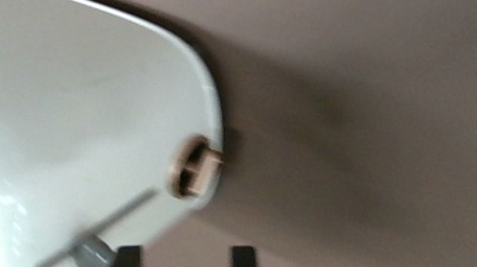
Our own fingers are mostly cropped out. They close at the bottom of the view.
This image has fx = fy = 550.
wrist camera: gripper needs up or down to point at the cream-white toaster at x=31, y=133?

Up

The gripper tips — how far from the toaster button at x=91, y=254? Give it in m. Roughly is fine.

0.11 m

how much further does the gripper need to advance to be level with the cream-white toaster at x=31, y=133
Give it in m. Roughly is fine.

0.09 m

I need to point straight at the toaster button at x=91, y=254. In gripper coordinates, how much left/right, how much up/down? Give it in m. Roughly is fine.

0.05 m to the left, 0.04 m down

